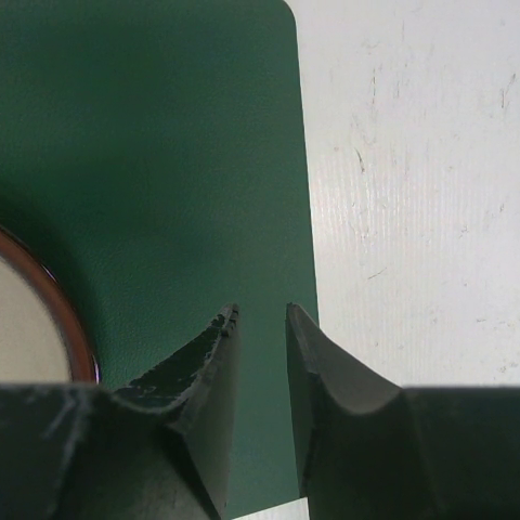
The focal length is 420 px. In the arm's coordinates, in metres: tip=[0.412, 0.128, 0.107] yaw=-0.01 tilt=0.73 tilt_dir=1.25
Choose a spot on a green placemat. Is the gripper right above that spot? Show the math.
Green placemat: at (127, 132)
Going straight down, the gripper lands at: (224, 267)
Gap right in the image ≈ -0.047 m
Gap up in the image ≈ 0.070 m
Image right, in the arm's axes = (cos(yaw), sin(yaw)) = (cos(-0.01), sin(-0.01)) = (1.000, -0.010)
Image up, in the arm's axes = (-sin(yaw), cos(yaw)) = (0.010, 1.000)
Move = gap right × image right + gap up × image up = -0.047 × (1.000, -0.010) + 0.070 × (0.010, 1.000) = (-0.046, 0.070) m
Goal = tip + move = (0.412, 0.128) + (-0.046, 0.070) = (0.366, 0.198) m
Length of the move = √((-0.046)² + 0.070²) = 0.084 m
Lined up (within 0.02 m)? 0.084 ≥ 0.02, so no
